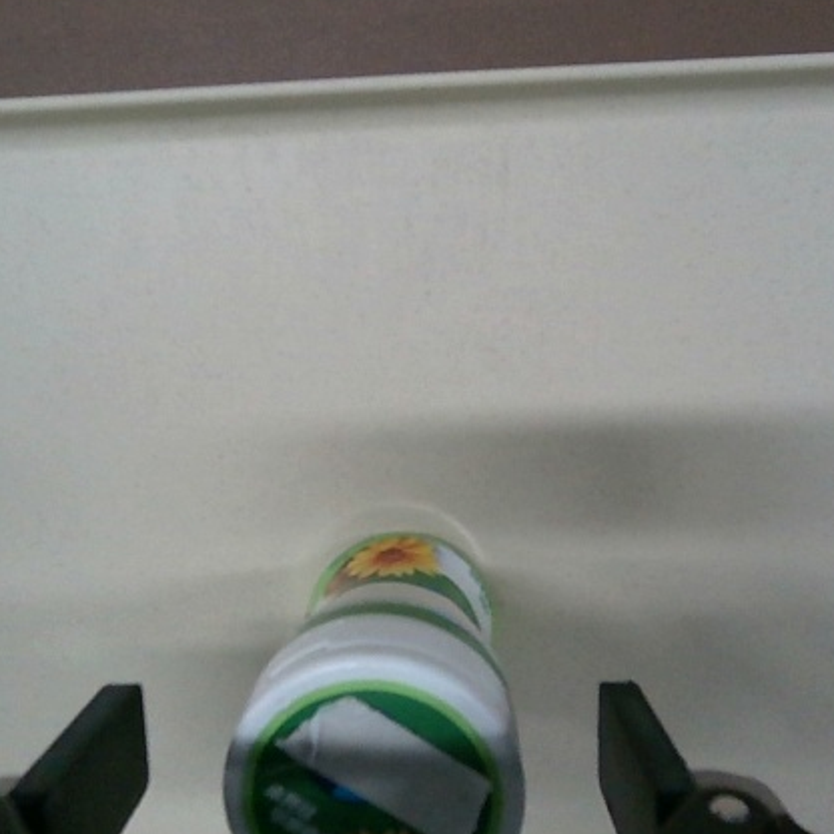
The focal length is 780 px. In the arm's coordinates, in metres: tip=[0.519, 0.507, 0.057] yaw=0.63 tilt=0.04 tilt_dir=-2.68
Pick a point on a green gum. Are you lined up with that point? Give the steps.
Green gum: at (381, 734)
Going straight down, the gripper lands at: (375, 689)
Gap right in the picture ≈ 0.003 m
Gap up in the picture ≈ 0.003 m
Picture right, in the arm's axes = (cos(yaw), sin(yaw)) = (cos(0.63), sin(0.63)) = (0.808, 0.589)
Picture up, in the arm's axes = (-sin(yaw), cos(yaw)) = (-0.589, 0.808)
Move = gap right * picture right + gap up * picture up = 0.003 * (0.808, 0.589) + 0.003 * (-0.589, 0.808) = (0.001, 0.004) m
New position = tip + move = (0.519, 0.507) + (0.001, 0.004) = (0.520, 0.511) m
Distance to move = sqrt(0.001^2 + 0.004^2) = 0.004 m
Lined up (within 0.02 m)? 0.004 < 0.02, so yes
